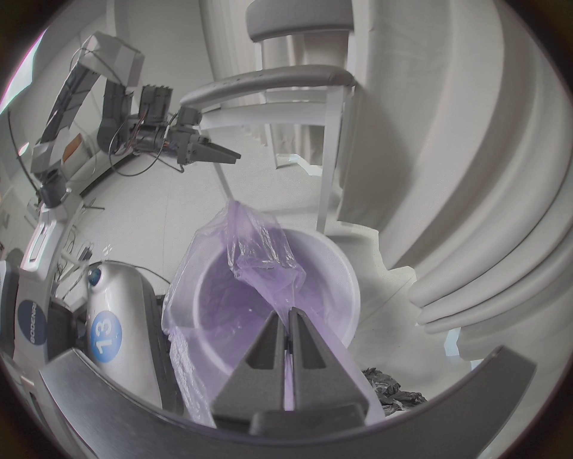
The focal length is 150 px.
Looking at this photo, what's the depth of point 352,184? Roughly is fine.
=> 40cm
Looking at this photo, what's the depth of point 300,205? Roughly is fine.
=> 62cm
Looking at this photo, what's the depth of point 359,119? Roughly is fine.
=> 26cm
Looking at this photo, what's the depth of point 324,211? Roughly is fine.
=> 39cm
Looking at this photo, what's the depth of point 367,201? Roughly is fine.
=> 42cm
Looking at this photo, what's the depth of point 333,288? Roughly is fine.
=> 24cm
